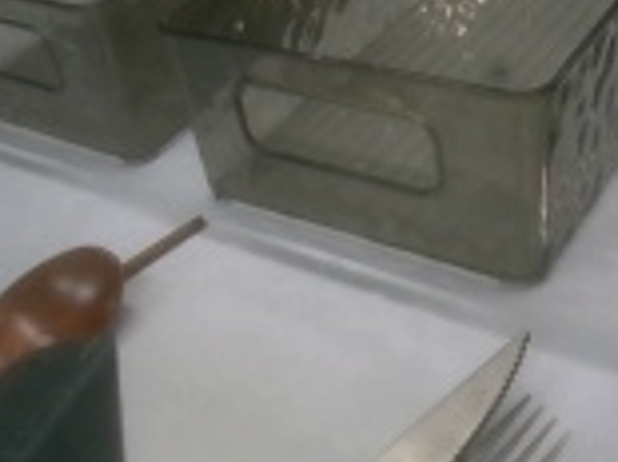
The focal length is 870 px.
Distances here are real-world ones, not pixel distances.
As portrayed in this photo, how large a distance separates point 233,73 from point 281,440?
132 millimetres

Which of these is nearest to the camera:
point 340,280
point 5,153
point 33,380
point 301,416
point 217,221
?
point 33,380

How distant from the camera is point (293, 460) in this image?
10.16 inches

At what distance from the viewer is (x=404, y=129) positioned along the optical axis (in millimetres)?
301

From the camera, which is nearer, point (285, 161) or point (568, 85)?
point (568, 85)

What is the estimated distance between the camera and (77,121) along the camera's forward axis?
408 millimetres

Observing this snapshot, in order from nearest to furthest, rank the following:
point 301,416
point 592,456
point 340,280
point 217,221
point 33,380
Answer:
1. point 33,380
2. point 592,456
3. point 301,416
4. point 340,280
5. point 217,221

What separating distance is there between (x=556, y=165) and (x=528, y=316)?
5.2 centimetres

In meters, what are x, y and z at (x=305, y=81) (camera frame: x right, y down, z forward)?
(-0.001, -0.049, 0.295)

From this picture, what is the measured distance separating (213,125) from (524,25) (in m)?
0.188

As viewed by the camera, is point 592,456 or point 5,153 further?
point 5,153

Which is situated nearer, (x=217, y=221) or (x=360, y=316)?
(x=360, y=316)

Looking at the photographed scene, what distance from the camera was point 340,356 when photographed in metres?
0.288

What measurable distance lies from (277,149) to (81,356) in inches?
10.00

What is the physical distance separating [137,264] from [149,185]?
57 millimetres

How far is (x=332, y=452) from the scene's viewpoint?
0.848 ft

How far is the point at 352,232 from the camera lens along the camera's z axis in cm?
33.4

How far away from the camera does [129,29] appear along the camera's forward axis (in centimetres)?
37.1

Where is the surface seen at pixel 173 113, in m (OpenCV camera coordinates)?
(-0.062, -0.052, 0.405)

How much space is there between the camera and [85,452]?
8.5cm

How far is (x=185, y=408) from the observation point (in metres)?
0.282

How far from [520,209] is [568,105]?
3.5 centimetres

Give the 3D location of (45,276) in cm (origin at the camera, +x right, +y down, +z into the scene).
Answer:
(-9.4, 1.7, 31.2)
